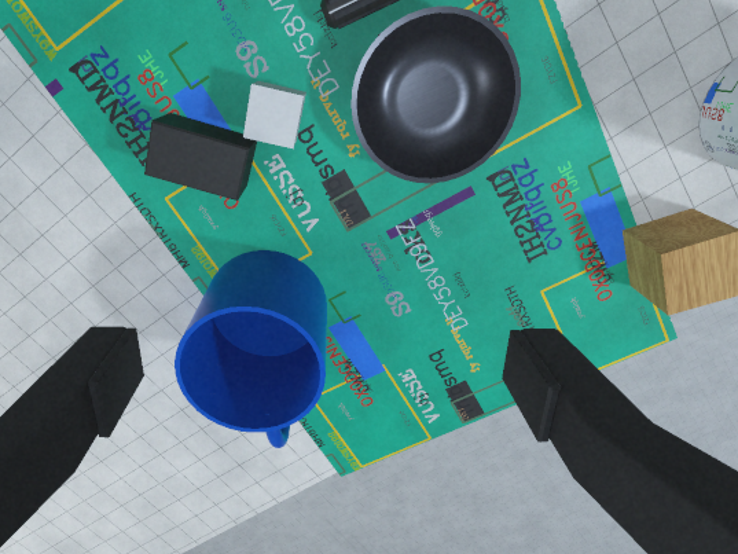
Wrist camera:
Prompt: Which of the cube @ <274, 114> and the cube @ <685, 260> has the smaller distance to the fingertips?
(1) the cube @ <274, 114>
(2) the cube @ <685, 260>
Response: (1)

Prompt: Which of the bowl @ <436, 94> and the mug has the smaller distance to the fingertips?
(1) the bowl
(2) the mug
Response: (1)

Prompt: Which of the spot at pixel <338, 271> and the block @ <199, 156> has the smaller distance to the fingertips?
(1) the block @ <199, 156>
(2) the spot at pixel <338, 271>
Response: (1)

